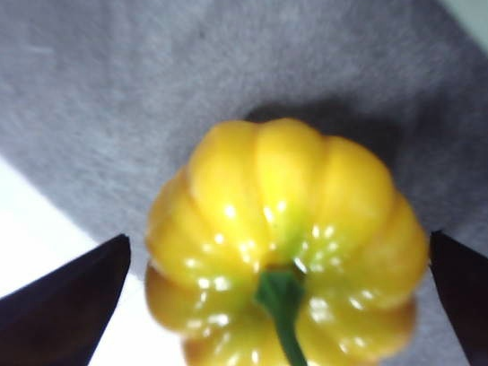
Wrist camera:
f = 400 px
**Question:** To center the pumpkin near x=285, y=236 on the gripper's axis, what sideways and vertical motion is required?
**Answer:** Right 0.001 metres, then up 0.019 metres.

